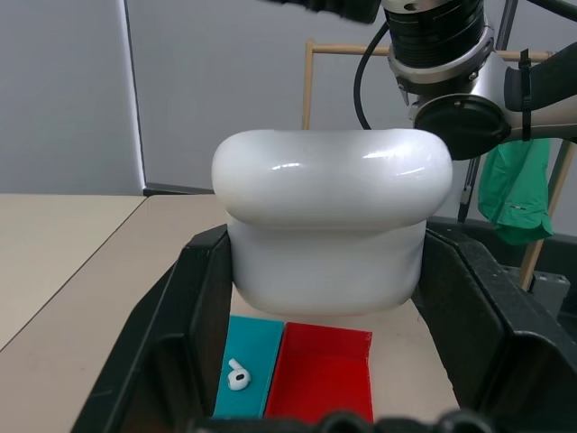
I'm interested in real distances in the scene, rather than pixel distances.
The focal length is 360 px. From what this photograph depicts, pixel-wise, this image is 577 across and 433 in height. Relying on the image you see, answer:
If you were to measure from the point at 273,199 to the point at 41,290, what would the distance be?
431 millimetres

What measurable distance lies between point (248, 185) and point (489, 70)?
0.258 m

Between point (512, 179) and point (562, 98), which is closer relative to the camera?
point (562, 98)

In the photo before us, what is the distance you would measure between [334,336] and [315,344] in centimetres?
1.9

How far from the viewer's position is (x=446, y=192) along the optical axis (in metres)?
0.075

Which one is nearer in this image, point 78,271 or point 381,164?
point 381,164

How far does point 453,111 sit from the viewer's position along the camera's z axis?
26.7 cm

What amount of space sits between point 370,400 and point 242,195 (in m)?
0.245

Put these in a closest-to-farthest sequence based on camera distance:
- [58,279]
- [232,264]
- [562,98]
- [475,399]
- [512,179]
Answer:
[475,399] → [232,264] → [562,98] → [58,279] → [512,179]

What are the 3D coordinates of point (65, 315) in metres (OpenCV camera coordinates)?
(-0.227, 0.099, 0.358)

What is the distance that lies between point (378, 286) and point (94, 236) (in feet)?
1.778

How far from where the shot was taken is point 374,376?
11.03 inches

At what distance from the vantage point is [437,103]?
26.9 cm

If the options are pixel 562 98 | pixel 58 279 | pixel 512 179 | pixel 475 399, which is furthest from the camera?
pixel 512 179

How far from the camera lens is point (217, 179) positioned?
0.078 metres

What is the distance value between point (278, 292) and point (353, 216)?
3.0cm

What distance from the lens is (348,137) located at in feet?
0.252

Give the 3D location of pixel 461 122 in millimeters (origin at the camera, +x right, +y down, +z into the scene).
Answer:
(133, -74, 273)

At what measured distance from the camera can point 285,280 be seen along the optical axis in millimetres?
89

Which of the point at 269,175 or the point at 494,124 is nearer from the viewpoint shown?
the point at 269,175

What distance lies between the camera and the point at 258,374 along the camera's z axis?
0.955 feet

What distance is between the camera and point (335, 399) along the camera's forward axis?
0.883 feet

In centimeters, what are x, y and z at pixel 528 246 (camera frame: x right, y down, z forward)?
(61.5, 7.3, 90.3)
